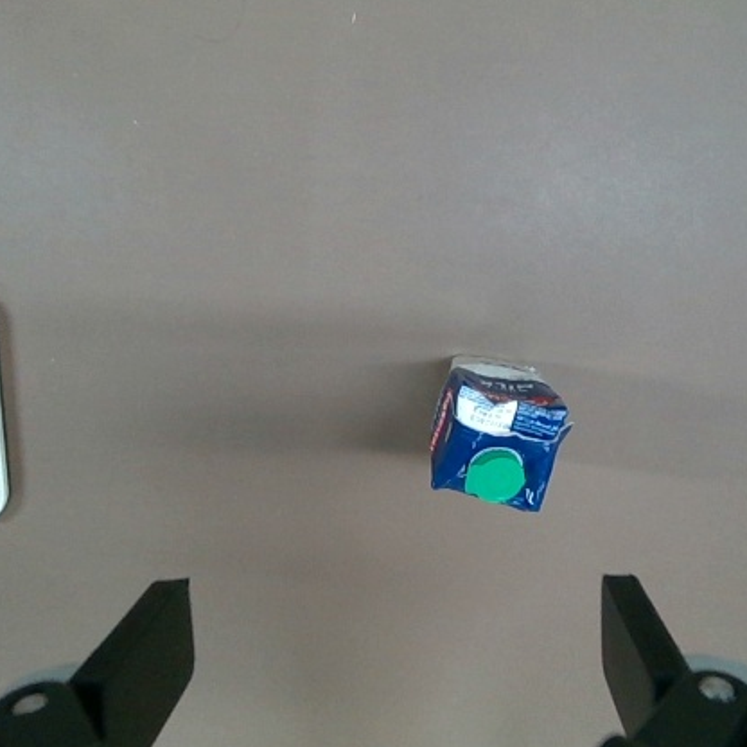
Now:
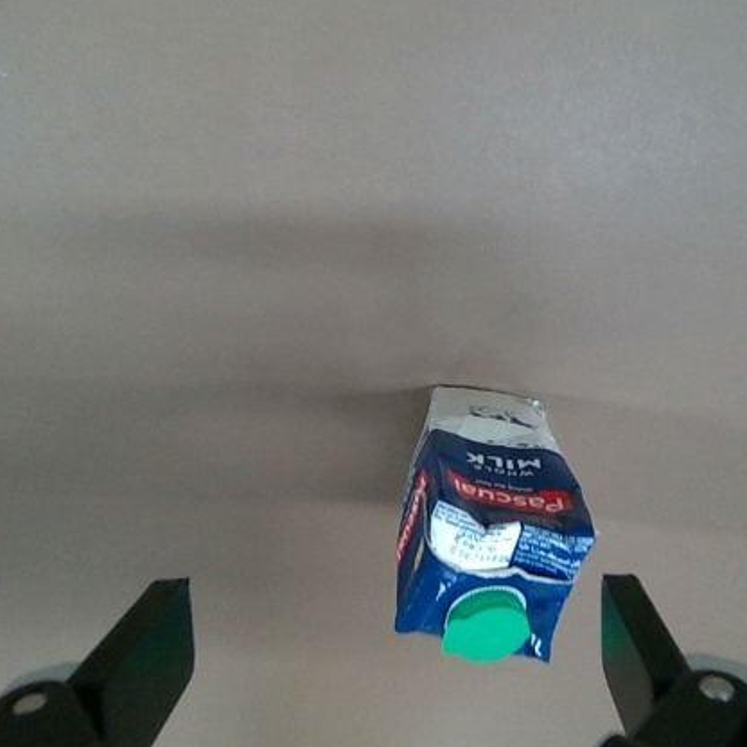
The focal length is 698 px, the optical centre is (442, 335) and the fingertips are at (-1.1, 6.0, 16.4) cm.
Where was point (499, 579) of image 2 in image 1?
[503, 439]
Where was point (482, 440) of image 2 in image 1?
[491, 376]
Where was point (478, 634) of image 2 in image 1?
[490, 477]
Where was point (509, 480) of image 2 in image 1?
[510, 392]
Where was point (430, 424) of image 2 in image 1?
[452, 368]
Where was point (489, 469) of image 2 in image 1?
[496, 388]
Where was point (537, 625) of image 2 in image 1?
[530, 481]
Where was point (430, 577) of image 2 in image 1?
[457, 440]
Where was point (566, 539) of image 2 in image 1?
[548, 412]
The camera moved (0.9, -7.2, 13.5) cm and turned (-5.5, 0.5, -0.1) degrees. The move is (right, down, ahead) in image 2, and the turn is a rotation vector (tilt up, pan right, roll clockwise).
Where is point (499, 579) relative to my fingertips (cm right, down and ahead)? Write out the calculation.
Same point in image 1: (503, 439)
Lens distortion: small
Corrected for the turn = (503, 439) rotated by (5.5, -0.5, 0.1) degrees = (496, 371)
Disparity in y = 371 − 579 = -208 px
Pixels from centre = 371 − 335 = 36 px
Depth = (focal length × move down − pixels from centre × move ahead) / disparity = (698 × (-7.2) − 36 × 13.5) / (-208) = (-5025.6 − 486) / (-208) = -5511.6 / (-208) = 26.5 cm
Right of the camera = (x − centre x) × depth / focal length = (499 − 442) × 26.5 / 698 = 2.2 cm
Down from the camera = (y − centre y) × depth / focal length = (579 − 335) × 26.5 / 698 = 9.3 cm
Offset = (right, down, depth) − fingertips = (2.2, 9.3, 26.5) − (-1.1, 6.0, 16.4) = (3.3, 3.3, 10.1) cm
Between the fingers? no
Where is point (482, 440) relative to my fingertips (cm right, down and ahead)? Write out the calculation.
Same point in image 1: (491, 376)
Lens distortion: small
Corrected for the turn = (491, 376) rotated by (5.5, -0.5, 0.1) degrees = (485, 309)
Disparity in y = 309 − 440 = -131 px
Pixels from centre = 309 − 335 = -26 px
Depth = (focal length × move down − pixels from centre × move ahead) / disparity = (698 × (-7.2) − (-26) × 13.5) / (-131) = (-5025.6 − (-351)) / (-131) = -4674.6 / (-131) = 35.7 cm
Right of the camera = (x − centre x) × depth / focal length = (482 − 442) × 35.7 / 698 = 2.0 cm
Down from the camera = (y − centre y) × depth / focal length = (440 − 335) × 35.7 / 698 = 5.4 cm
Offset = (right, down, depth) − fingertips = (2.0, 5.4, 35.7) − (-1.1, 6.0, 16.4) = (3.1, -0.6, 19.3) cm
Between the fingers? no
